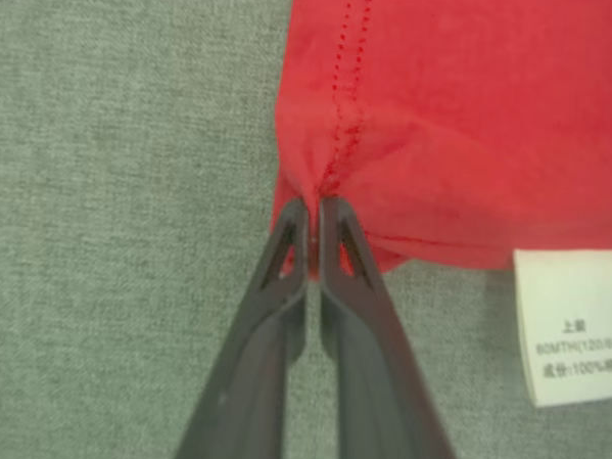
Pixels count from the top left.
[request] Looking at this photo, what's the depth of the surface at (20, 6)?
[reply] 11.2 cm
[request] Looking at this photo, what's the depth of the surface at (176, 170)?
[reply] 11.5 cm
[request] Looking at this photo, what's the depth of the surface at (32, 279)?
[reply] 11.7 cm
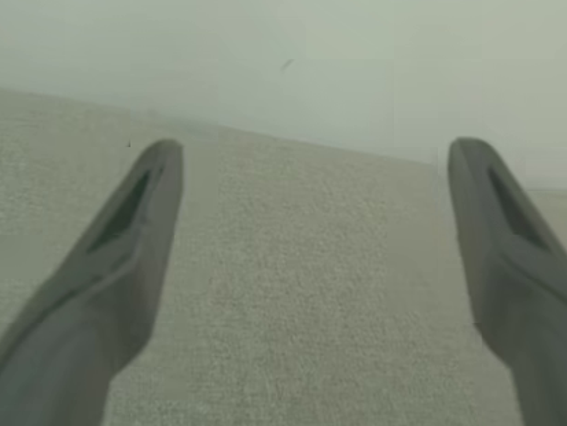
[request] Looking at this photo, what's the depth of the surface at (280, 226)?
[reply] 37.5 cm
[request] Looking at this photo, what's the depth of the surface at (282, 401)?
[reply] 27.5 cm
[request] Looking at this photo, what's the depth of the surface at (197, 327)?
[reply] 29.0 cm
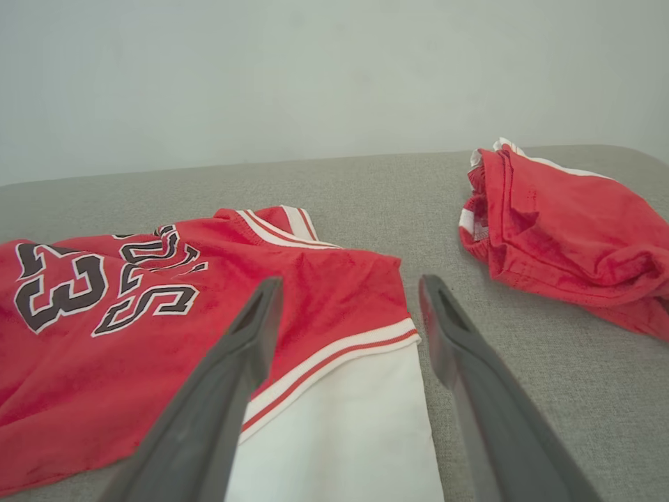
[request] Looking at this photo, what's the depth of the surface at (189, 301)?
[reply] 23.2 cm
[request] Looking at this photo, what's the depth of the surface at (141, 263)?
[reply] 28.4 cm
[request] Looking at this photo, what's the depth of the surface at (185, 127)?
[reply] 62.3 cm
